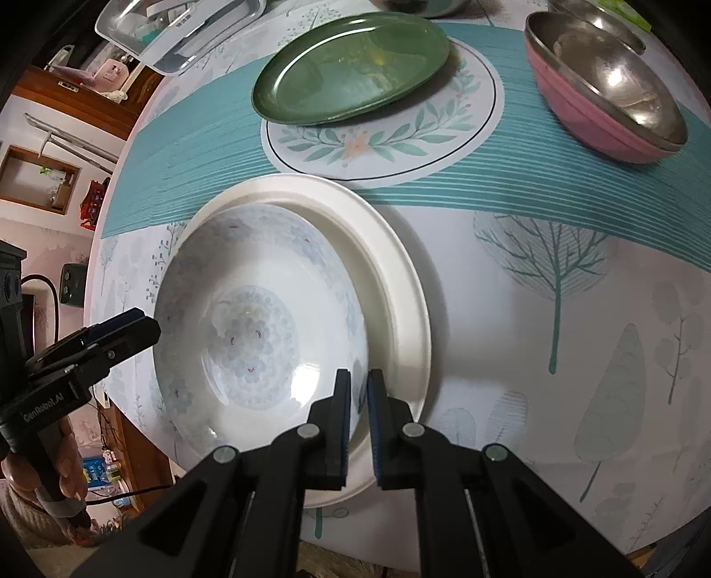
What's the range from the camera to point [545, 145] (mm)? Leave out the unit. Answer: 120
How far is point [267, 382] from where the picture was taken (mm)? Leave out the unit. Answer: 160
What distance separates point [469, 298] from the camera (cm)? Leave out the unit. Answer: 13.4
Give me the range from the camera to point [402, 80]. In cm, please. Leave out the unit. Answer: 14.9
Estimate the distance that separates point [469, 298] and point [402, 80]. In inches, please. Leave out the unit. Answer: 6.6
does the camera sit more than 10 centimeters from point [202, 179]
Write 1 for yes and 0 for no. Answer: 1
